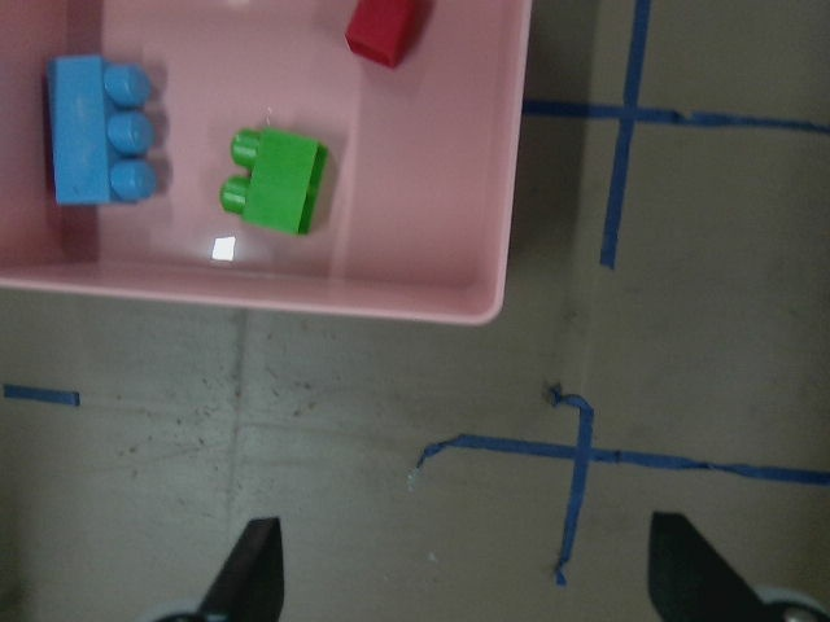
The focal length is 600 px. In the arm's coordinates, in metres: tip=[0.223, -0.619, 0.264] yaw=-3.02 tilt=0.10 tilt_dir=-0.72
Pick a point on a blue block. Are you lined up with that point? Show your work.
Blue block: at (101, 136)
Going straight down, the gripper lands at: (461, 378)
Gap right in the picture ≈ -0.229 m
Gap up in the picture ≈ 0.168 m
Picture right, in the arm's axes = (cos(yaw), sin(yaw)) = (cos(-3.02), sin(-3.02)) = (-0.993, -0.121)
Picture up, in the arm's axes = (-sin(yaw), cos(yaw)) = (0.121, -0.993)
Move = gap right · picture right + gap up · picture up = -0.229 · (-0.993, -0.121) + 0.168 · (0.121, -0.993) = (0.248, -0.139) m
New position = tip + move = (0.223, -0.619) + (0.248, -0.139) = (0.471, -0.758) m
Distance to move = √(0.248² + (-0.139)²) = 0.284 m
Lined up (within 0.02 m)? 0.284 ≥ 0.02, so no
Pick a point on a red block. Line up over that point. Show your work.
Red block: at (379, 31)
Going straight down, the gripper lands at: (461, 378)
Gap right in the picture ≈ -0.046 m
Gap up in the picture ≈ 0.225 m
Picture right, in the arm's axes = (cos(yaw), sin(yaw)) = (cos(-3.02), sin(-3.02)) = (-0.993, -0.121)
Picture up, in the arm's axes = (-sin(yaw), cos(yaw)) = (0.121, -0.993)
Move = gap right · picture right + gap up · picture up = -0.046 · (-0.993, -0.121) + 0.225 · (0.121, -0.993) = (0.073, -0.218) m
New position = tip + move = (0.223, -0.619) + (0.073, -0.218) = (0.296, -0.837) m
Distance to move = √(0.073² + (-0.218)²) = 0.230 m
Already lined up (within 0.02 m)? 0.230 ≥ 0.02, so no
